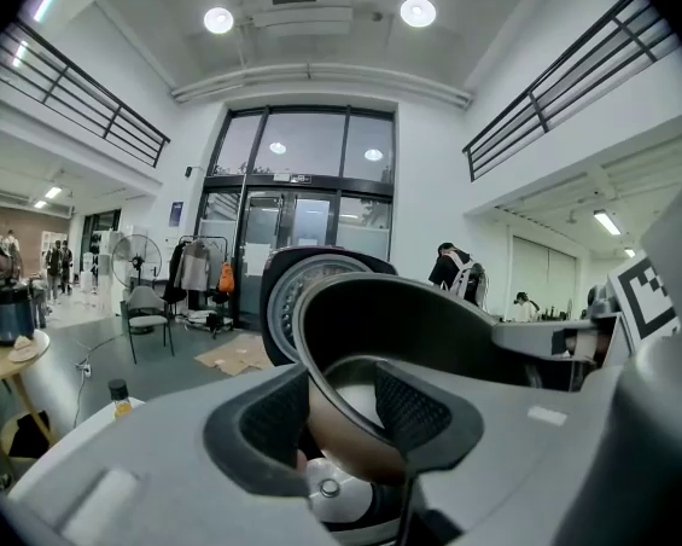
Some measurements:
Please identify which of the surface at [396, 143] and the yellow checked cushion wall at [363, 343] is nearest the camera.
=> I don't see any yellow checked cushion wall in this image.
rim wall visible?
=> yep
